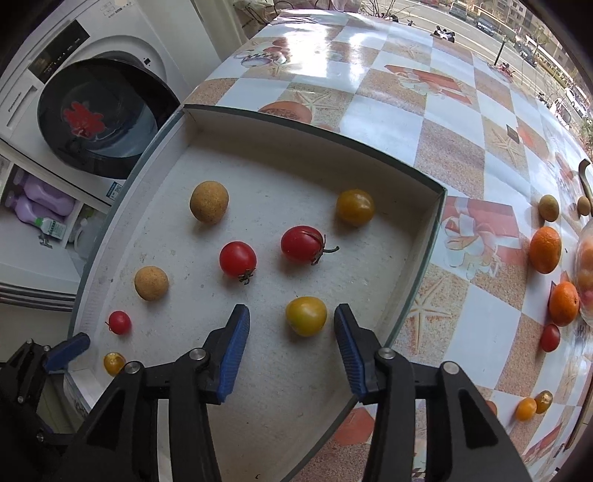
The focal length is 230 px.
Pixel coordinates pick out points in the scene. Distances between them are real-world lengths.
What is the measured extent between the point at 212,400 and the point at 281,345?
0.070 metres

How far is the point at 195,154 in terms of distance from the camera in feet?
0.572

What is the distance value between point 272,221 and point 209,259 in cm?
4.9

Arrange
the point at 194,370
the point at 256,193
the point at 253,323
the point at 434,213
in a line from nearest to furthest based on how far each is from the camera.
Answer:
1. the point at 194,370
2. the point at 434,213
3. the point at 253,323
4. the point at 256,193

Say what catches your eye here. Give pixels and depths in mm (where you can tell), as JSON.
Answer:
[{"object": "glass bowl", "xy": [587, 270]}, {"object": "yellow-green tomato", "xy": [306, 315], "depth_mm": 113}]

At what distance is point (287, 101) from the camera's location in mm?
176

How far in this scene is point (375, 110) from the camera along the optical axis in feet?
0.523

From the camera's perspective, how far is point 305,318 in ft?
0.371

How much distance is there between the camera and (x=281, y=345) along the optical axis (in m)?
0.128

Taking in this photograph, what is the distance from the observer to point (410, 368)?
0.207 ft

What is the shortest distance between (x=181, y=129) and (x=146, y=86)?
316mm

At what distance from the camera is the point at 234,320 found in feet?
0.337

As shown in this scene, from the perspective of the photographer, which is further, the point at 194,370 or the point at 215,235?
the point at 215,235

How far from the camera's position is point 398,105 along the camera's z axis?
157 mm

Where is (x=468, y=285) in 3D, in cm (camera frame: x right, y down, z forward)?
(12.0, 2.2, 11.9)

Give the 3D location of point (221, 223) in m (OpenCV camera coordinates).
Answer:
(-0.048, -0.020, 0.152)

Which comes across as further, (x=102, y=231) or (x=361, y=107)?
(x=361, y=107)

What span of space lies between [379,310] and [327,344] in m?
0.037
